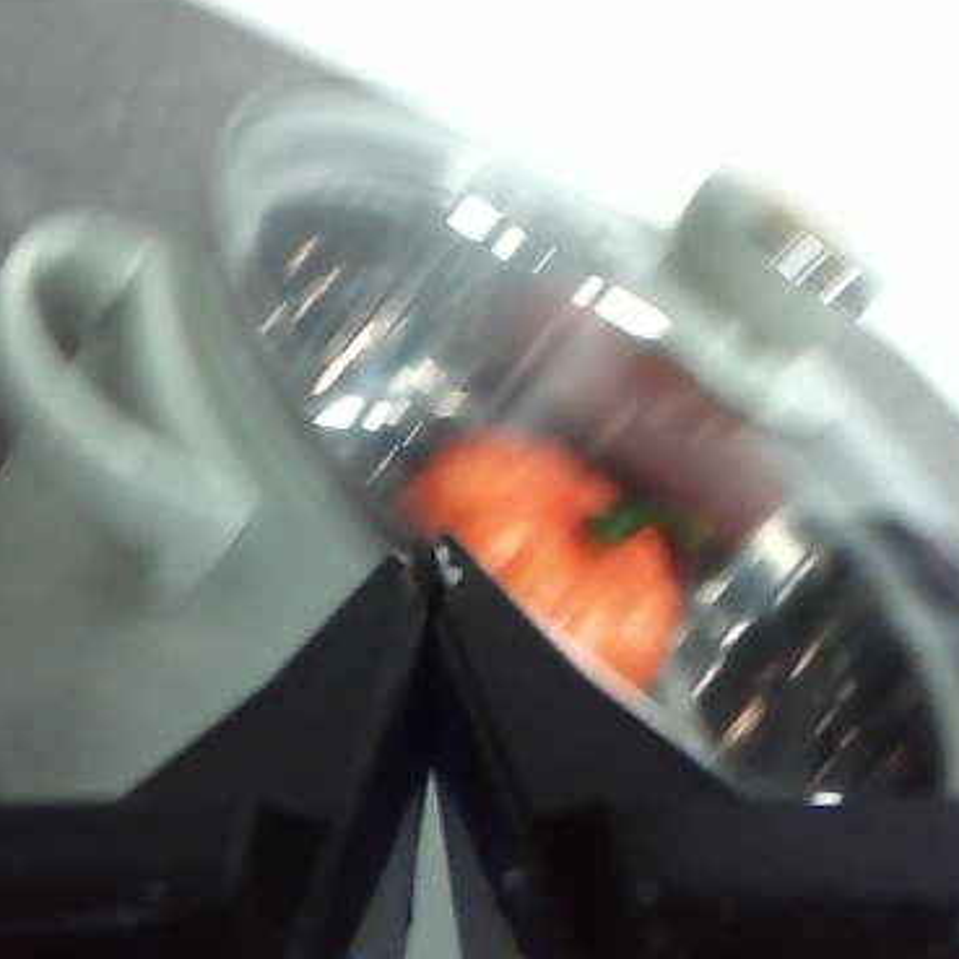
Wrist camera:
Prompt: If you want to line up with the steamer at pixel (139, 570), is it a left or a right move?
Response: Going by the photo, left.

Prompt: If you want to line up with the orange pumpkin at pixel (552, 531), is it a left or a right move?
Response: Going by the photo, right.

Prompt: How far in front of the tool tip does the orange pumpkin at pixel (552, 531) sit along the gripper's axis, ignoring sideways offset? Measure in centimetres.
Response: 14.0 centimetres or so.

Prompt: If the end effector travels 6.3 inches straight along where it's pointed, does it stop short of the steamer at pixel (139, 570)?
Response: No

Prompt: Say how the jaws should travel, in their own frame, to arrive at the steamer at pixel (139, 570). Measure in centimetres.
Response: Measured from the fingertips in the end effector's frame, the steamer at pixel (139, 570) lies 5.4 centimetres to the left, 4.6 centimetres down and 7.6 centimetres forward.

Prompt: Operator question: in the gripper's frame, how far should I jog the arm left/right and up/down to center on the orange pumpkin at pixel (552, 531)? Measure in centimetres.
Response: Move 3.1 centimetres to the right and 7.5 centimetres down.

